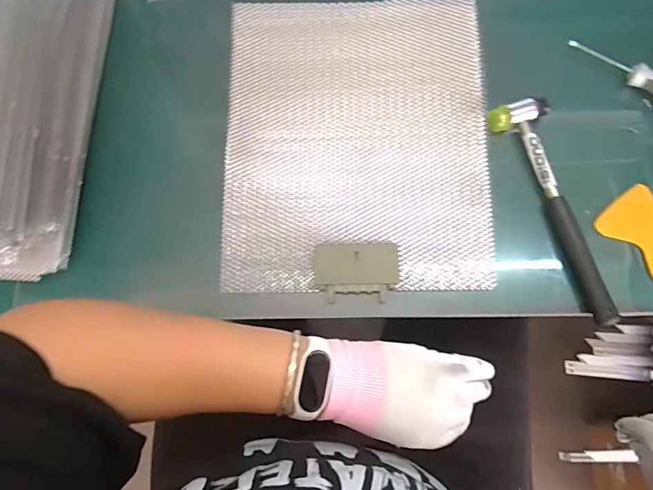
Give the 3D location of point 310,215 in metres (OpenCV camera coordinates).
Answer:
(-0.016, -0.030, 0.458)

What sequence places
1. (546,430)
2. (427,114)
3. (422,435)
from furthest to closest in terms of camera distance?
(546,430) → (427,114) → (422,435)

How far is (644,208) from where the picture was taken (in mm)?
435

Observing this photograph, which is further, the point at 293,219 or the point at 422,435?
the point at 293,219

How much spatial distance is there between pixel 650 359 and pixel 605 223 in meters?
0.250

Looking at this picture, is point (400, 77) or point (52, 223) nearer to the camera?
point (52, 223)

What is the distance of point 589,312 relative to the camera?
16.47 inches

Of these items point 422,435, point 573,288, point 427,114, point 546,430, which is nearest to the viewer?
point 422,435

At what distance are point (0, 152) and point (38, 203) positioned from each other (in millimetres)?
56

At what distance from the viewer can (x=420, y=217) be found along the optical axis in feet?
1.470

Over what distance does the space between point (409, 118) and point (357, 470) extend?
35.1 cm

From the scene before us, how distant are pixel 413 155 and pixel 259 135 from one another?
0.544 feet

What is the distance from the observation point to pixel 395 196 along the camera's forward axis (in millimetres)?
456

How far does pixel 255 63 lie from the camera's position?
19.42 inches

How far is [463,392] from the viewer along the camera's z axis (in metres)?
0.343

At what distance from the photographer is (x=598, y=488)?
964mm

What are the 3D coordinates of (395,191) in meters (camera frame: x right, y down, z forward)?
(0.073, -0.056, 0.458)

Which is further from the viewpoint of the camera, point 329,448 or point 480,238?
point 480,238

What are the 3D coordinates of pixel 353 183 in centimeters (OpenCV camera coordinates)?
(2.9, -6.5, 46.5)

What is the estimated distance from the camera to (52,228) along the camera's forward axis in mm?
437

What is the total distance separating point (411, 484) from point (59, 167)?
42.6 centimetres

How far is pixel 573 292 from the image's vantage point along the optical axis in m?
0.429

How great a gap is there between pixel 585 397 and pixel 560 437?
11.4cm
